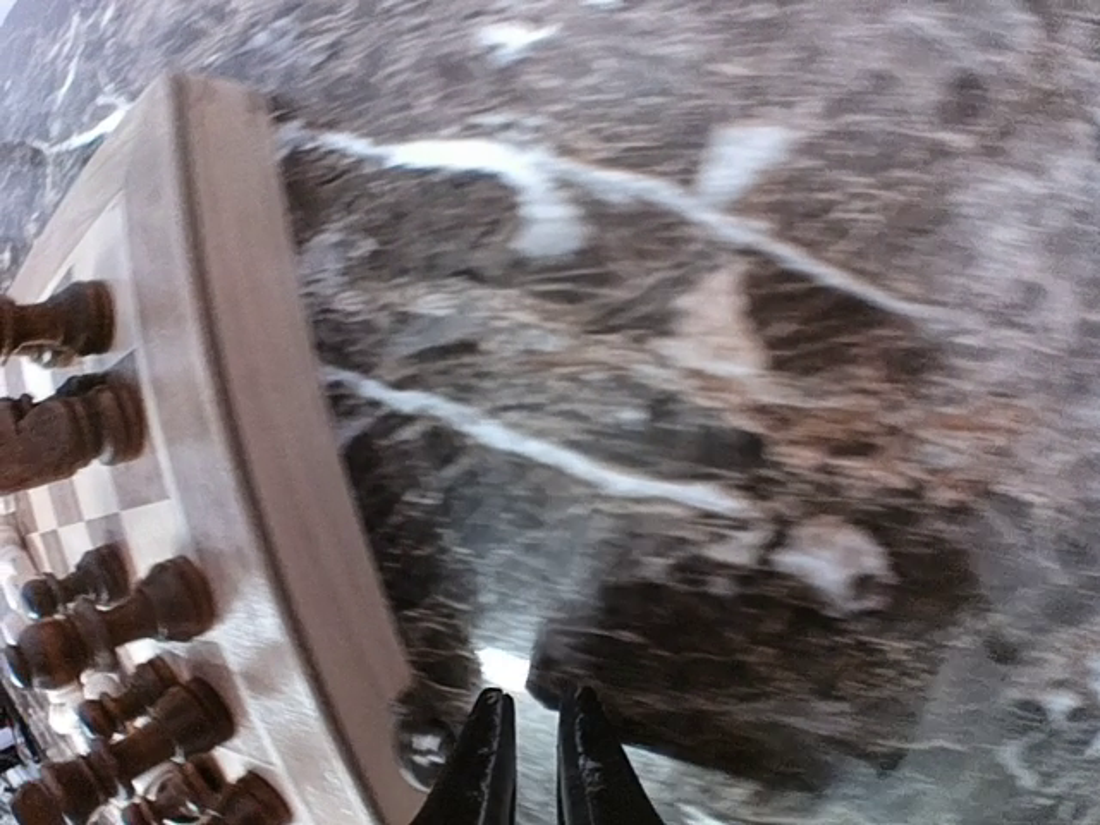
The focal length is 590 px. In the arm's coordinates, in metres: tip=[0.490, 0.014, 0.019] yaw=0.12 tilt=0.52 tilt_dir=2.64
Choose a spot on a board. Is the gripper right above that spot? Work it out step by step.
Board: at (174, 215)
Going straight down, the gripper lands at: (547, 699)
Error right in the image ≈ -0.062 m
Error up in the image ≈ 0.088 m
Image right, in the arm's axes = (cos(yaw), sin(yaw)) = (cos(0.12), sin(0.12)) = (0.993, 0.120)
Image up, in the arm's axes = (-sin(yaw), cos(yaw)) = (-0.120, 0.993)
Move = error right · image right + error up · image up = -0.062 · (0.993, 0.120) + 0.088 · (-0.120, 0.993) = (-0.072, 0.080) m
Goal = tip + move = (0.490, 0.014) + (-0.072, 0.080) = (0.418, 0.094) m
Distance to move = √((-0.072)² + 0.080²) = 0.108 m
Lined up (within 0.02 m)? 0.108 ≥ 0.02, so no
